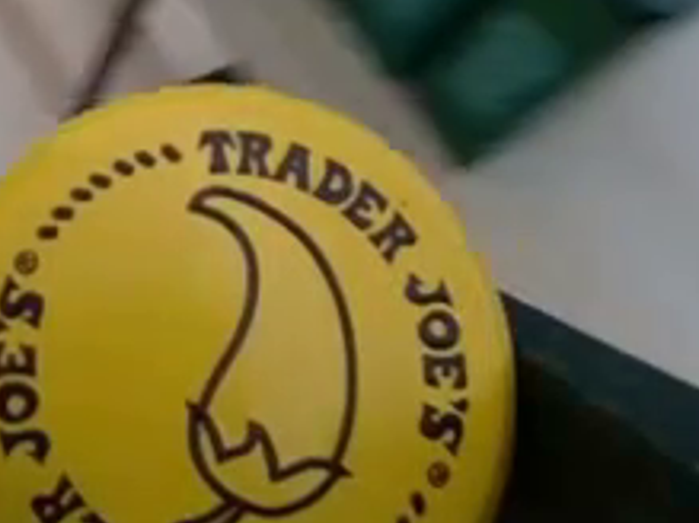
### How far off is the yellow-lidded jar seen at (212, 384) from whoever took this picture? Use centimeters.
8.0 cm

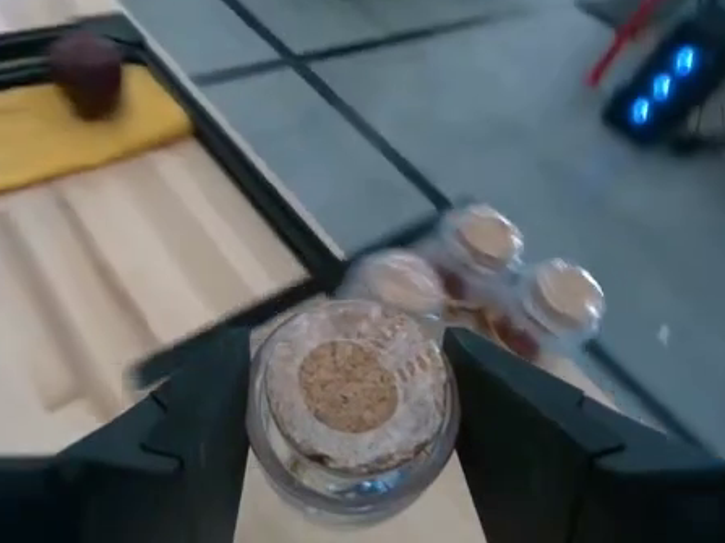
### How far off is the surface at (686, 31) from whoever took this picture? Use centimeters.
222.9 cm

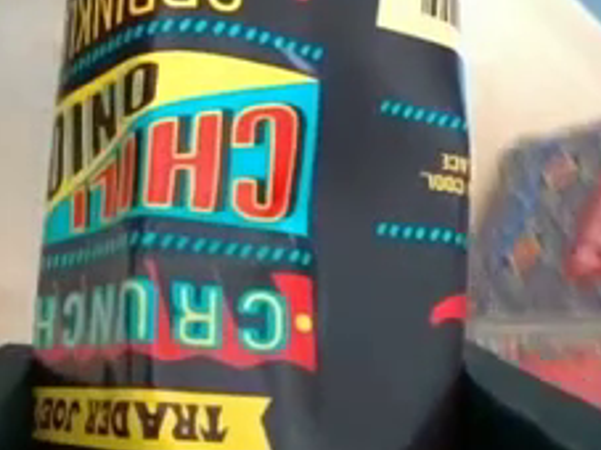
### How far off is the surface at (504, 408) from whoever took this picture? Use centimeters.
8.8 cm

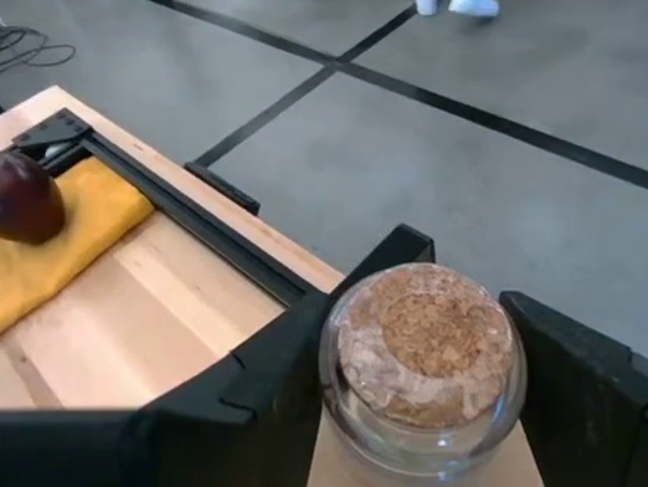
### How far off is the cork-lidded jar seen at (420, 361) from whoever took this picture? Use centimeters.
7.7 cm

